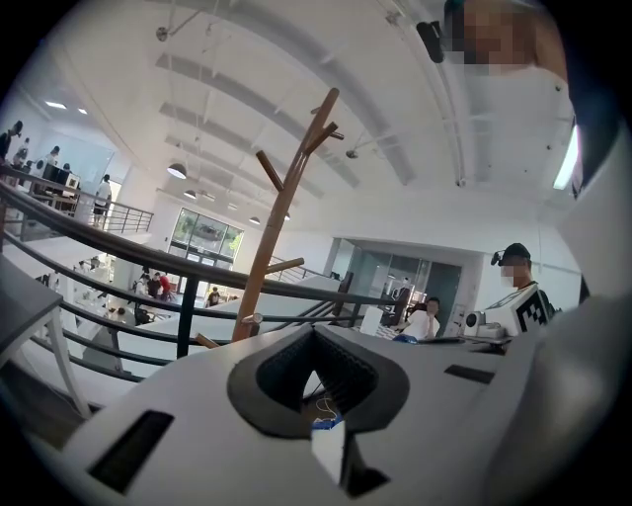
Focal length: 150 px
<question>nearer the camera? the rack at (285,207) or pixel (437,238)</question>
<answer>The rack at (285,207) is in front.</answer>
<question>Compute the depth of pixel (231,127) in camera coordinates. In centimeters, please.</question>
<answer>Close to 277.4 centimeters.</answer>
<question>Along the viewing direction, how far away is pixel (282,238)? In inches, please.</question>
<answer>Its depth is about 244.6 inches.</answer>
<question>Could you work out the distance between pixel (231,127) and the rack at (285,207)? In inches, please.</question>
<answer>Somewhere around 172.9 inches.</answer>
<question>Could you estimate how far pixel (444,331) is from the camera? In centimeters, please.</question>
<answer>290.2 centimeters or so.</answer>
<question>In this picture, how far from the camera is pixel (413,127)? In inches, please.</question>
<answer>67.5 inches.</answer>
